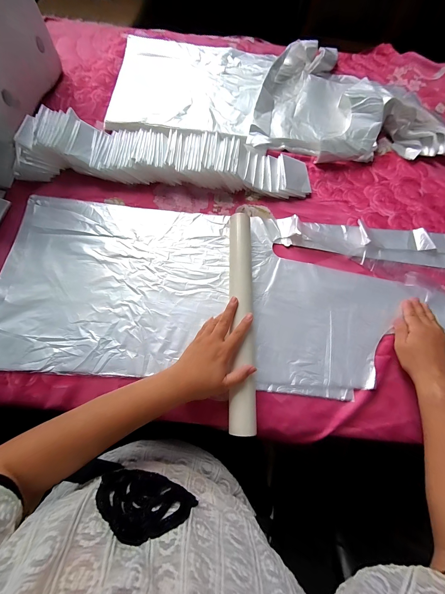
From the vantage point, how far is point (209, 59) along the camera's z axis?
604 mm

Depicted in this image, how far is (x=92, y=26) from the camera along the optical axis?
0.642 metres

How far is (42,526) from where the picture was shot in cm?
20.9

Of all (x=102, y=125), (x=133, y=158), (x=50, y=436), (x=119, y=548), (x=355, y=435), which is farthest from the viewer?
(x=102, y=125)

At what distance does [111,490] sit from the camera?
25.6 cm

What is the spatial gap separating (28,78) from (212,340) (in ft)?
2.041

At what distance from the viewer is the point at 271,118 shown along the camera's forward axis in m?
0.557

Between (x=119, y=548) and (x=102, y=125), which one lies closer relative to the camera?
(x=119, y=548)

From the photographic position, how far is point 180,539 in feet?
0.722

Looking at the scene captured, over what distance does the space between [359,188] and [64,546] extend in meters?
0.679

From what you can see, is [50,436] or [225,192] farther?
[225,192]

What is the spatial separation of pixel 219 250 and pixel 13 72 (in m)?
0.491

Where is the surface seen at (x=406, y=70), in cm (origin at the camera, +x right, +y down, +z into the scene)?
(46.7, -57.4, 63.3)

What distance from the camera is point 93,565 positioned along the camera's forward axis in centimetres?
19.5

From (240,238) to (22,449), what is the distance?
401mm

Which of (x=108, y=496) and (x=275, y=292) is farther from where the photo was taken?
(x=275, y=292)

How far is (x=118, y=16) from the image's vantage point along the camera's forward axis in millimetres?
979

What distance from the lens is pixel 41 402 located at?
372 millimetres

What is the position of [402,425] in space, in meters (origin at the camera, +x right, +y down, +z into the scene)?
(0.273, 0.196, 0.379)

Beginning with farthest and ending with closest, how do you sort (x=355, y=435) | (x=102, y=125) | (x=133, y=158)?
(x=102, y=125), (x=133, y=158), (x=355, y=435)

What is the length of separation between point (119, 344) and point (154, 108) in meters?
0.506

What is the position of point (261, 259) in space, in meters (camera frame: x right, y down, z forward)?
(0.072, -0.069, 0.464)

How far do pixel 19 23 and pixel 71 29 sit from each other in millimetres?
258
